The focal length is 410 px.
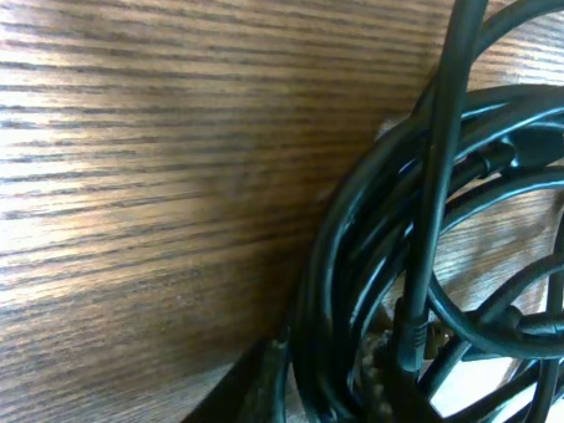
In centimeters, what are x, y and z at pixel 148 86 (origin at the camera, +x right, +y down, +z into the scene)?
(-2.3, -2.2, 7.3)

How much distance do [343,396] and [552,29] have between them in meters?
0.129

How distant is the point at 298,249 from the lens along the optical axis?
0.099 metres

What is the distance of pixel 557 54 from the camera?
0.127 meters

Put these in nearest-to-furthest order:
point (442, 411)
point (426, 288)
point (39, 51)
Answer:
point (39, 51), point (426, 288), point (442, 411)

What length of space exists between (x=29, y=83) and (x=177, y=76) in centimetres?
2.2

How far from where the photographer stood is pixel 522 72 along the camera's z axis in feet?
0.397

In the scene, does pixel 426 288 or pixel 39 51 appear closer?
pixel 39 51

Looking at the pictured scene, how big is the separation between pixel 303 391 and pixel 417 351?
29 millimetres

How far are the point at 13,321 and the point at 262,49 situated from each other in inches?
2.62

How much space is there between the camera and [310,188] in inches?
3.75

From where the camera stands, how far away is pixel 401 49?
3.77 inches

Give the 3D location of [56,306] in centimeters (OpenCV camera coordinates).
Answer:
(-4.0, 1.7, 7.7)

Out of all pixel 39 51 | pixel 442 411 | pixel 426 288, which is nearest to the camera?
pixel 39 51

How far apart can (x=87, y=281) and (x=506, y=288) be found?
0.356 ft

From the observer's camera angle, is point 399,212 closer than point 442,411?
Yes

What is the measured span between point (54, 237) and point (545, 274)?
0.131 meters

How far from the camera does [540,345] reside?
0.345 feet

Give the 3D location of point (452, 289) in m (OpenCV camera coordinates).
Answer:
(0.060, 0.028, 0.137)

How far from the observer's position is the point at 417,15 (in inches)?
3.74

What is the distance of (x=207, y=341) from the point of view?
0.094 meters

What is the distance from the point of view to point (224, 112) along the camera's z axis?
80 mm
